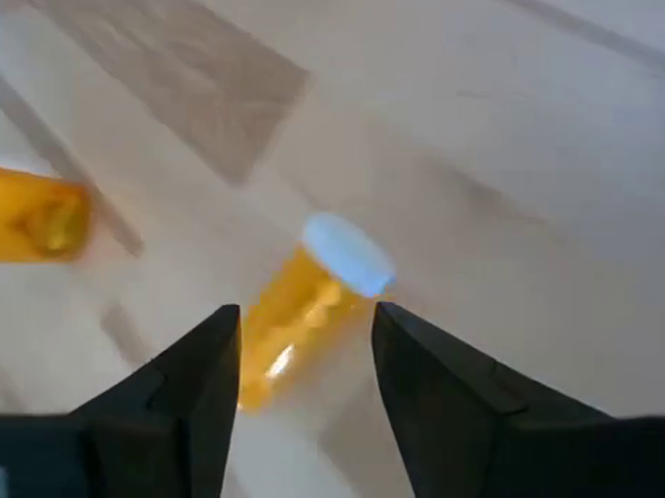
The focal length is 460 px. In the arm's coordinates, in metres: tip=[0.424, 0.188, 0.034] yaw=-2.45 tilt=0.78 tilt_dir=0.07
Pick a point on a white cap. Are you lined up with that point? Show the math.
White cap: at (337, 243)
Where the gripper would land if lowered vertically: (376, 312)
Offset right in the picture ≈ -0.009 m
Offset up in the picture ≈ 0.020 m
Picture right, in the arm's axes = (cos(yaw), sin(yaw)) = (cos(-2.45), sin(-2.45)) = (-0.770, -0.638)
Picture up, in the arm's axes = (-sin(yaw), cos(yaw)) = (0.638, -0.770)
Move = offset right × picture right + offset up × picture up = -0.009 × (-0.770, -0.638) + 0.020 × (0.638, -0.770) = (0.020, -0.010) m
Goal = tip + move = (0.424, 0.188) + (0.020, -0.010) = (0.444, 0.178) m
Distance to move = √(0.020² + (-0.010)²) = 0.022 m
Lined up (within 0.02 m)? 0.022 ≥ 0.02, so no
